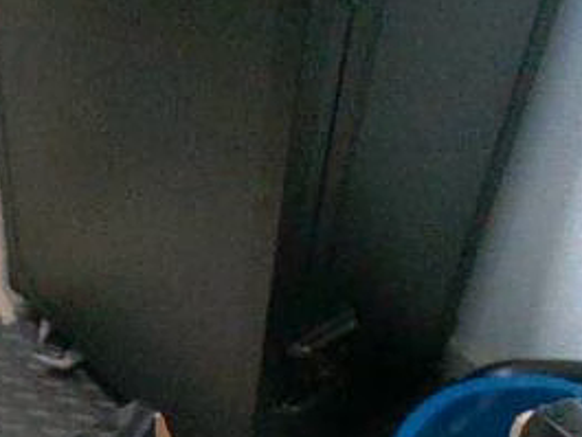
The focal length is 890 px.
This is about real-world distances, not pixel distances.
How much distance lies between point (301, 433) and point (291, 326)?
0.577ft

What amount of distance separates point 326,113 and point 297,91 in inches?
1.55

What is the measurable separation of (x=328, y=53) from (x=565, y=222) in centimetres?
44.5

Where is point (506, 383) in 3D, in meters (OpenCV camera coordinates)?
(0.185, 0.141, 0.767)

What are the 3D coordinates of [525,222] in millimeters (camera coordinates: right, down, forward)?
(251, 6, 978)

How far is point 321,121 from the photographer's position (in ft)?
2.06

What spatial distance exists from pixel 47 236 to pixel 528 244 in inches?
20.74

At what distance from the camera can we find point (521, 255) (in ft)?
3.28

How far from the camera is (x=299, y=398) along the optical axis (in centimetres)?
83.3

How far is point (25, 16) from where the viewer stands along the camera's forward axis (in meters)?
0.84

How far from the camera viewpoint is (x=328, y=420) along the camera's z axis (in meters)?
0.91

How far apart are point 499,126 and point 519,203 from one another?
15.1cm

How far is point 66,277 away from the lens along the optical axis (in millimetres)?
990

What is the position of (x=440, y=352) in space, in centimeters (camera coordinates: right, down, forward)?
(17.3, 15.6, 103.9)

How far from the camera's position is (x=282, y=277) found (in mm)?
701

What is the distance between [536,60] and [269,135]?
0.32 m

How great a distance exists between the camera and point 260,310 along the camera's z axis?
0.72m

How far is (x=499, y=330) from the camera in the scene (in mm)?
1061
